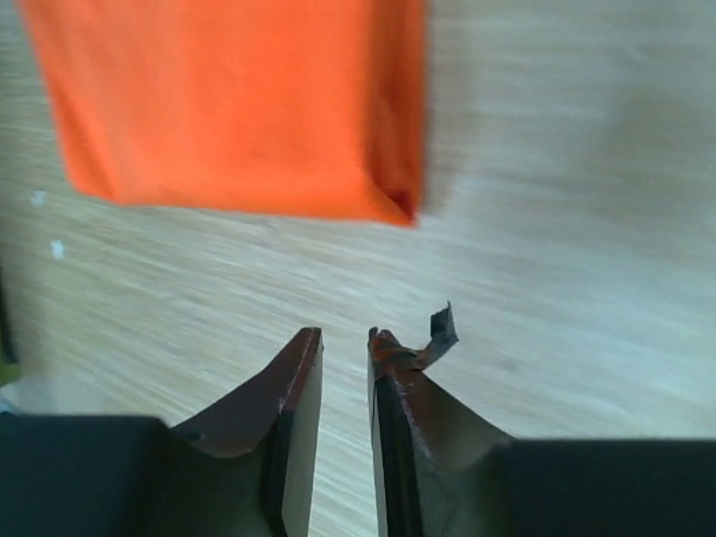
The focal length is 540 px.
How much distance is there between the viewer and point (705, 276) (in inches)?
6.96

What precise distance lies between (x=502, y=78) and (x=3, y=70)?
1.229ft

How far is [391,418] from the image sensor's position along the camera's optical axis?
9.1 cm

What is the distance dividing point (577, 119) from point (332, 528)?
10.90 inches

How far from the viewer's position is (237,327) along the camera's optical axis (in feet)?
1.065

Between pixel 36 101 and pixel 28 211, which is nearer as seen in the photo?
pixel 36 101

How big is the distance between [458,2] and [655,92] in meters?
0.075

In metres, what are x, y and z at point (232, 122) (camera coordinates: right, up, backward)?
(-0.052, 0.061, -0.224)

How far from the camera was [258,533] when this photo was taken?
0.060 meters

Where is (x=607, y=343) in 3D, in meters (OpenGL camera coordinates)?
(0.094, -0.028, -0.202)

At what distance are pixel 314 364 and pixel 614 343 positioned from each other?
0.446 ft

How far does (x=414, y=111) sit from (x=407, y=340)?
10.6 cm

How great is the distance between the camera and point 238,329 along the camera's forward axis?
32.5 cm

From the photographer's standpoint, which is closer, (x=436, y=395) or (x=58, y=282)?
(x=436, y=395)

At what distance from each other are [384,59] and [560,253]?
3.79 inches

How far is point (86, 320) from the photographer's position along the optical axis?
1.419ft

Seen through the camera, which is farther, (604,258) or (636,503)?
(604,258)

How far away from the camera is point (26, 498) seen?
31 millimetres

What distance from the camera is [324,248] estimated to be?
266 millimetres

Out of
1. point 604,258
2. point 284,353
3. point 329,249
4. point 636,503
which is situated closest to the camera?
point 636,503

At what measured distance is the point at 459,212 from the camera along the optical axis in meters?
0.219

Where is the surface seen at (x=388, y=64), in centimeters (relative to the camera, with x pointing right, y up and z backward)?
(1.1, 7.3, -19.2)

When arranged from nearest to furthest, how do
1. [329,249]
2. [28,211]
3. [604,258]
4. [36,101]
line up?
[604,258]
[329,249]
[36,101]
[28,211]
